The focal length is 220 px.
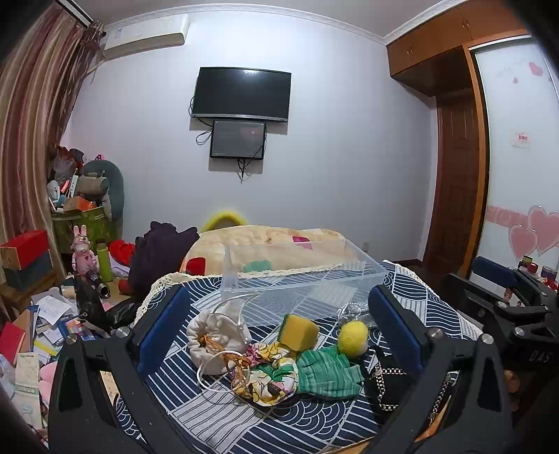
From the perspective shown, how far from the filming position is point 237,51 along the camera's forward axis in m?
1.320

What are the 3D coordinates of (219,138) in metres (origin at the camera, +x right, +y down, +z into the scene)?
(-0.435, -0.641, 1.429)

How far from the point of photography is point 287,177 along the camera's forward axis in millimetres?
1677

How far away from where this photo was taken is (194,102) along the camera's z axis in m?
1.327

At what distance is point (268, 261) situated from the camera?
1.438ft

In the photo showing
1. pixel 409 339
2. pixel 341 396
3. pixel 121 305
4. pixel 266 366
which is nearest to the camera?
pixel 409 339

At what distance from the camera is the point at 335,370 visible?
192mm

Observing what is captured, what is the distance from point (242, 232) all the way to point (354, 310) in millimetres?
690

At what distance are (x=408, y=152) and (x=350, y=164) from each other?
0.762 metres

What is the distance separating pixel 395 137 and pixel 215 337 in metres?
2.234

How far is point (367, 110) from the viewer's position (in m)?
1.663

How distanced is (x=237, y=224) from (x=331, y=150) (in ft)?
3.230

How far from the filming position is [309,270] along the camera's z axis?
46.3 cm

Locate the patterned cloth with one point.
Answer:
[217, 412]

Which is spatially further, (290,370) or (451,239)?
(451,239)

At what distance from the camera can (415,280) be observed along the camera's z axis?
1.273ft

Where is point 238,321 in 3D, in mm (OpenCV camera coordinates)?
(-51, 117, 243)

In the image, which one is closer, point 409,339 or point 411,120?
point 409,339
